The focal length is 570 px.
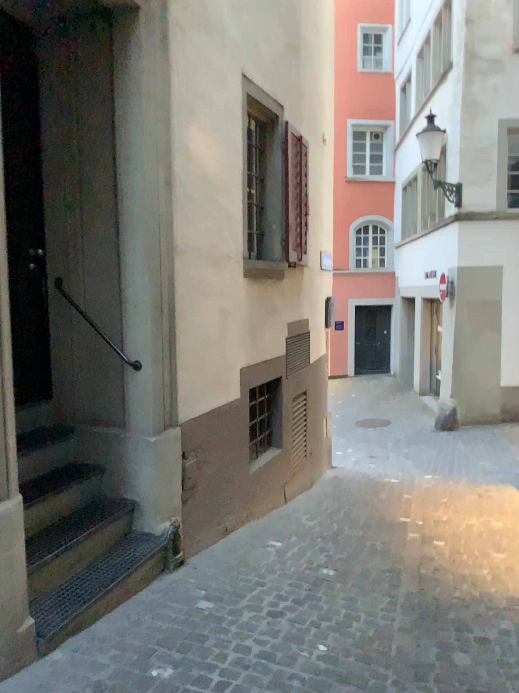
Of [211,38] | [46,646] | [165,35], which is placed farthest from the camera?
[211,38]

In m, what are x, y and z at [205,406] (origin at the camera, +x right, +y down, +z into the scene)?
(-0.36, 0.46, 3.90)

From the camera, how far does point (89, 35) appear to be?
3.28 metres

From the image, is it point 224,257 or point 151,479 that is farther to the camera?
point 224,257

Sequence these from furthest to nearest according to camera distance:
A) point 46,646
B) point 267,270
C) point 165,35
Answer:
point 267,270 → point 165,35 → point 46,646

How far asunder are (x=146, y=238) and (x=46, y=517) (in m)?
1.57

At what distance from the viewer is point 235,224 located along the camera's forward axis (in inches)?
171

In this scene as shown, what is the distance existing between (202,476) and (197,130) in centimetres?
228

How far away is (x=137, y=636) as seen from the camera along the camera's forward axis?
2578mm

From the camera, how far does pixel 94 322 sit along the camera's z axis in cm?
343

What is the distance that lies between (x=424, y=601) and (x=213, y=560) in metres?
1.26

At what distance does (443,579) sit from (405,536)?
79 centimetres

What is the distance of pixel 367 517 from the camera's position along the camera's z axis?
4.76 meters

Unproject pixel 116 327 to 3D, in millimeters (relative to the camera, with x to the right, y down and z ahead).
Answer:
(-845, -67, 3408)

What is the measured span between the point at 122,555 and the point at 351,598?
4.23 ft

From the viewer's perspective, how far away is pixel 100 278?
340 centimetres

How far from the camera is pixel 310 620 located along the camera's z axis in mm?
2893

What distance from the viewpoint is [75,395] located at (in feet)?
11.5

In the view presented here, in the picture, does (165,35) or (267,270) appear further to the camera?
(267,270)

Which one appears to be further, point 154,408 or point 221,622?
point 154,408

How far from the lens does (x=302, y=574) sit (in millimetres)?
3471

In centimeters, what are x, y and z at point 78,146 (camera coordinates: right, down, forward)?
(-105, -113, 336)

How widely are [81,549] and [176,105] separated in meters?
2.52
